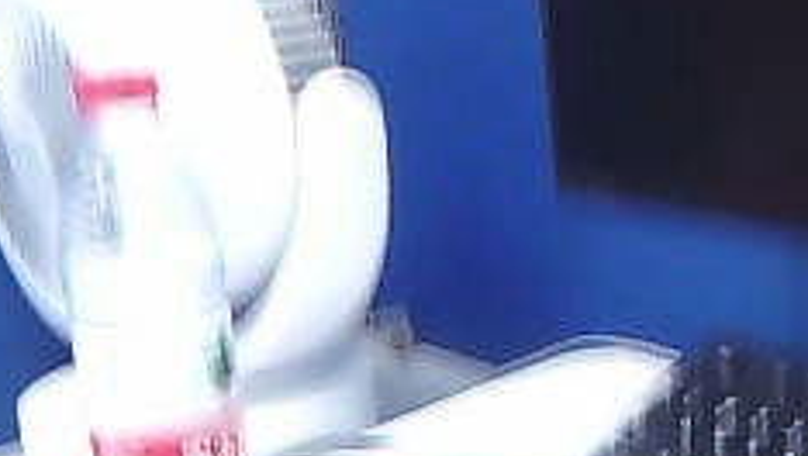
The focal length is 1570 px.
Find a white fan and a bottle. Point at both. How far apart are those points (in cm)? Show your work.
White fan: at (277, 133), depth ≈ 79.7 cm
Bottle: at (146, 278), depth ≈ 59.3 cm
Difference across the image ≈ 9.9 cm
Depth difference = 79.7 - 59.3 = 20.4 cm
Distance = sqrt(difference across the image^2 + depth difference^2) = sqrt(9.9^2 + 20.4^2) = 22.7 cm
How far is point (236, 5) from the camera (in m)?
0.80
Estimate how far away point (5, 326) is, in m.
0.96
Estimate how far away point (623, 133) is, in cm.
67.8
